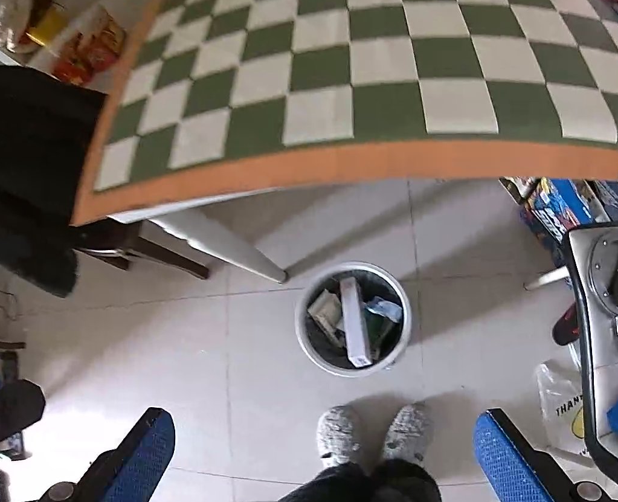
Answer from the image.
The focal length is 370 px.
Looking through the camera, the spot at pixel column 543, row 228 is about 87 cm away.
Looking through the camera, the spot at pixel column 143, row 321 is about 124 cm away.
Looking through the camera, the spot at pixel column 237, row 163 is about 40 cm away.
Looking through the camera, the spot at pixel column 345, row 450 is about 85 cm away.
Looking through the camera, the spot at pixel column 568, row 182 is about 66 cm away.
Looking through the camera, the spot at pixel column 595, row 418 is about 45 cm away.
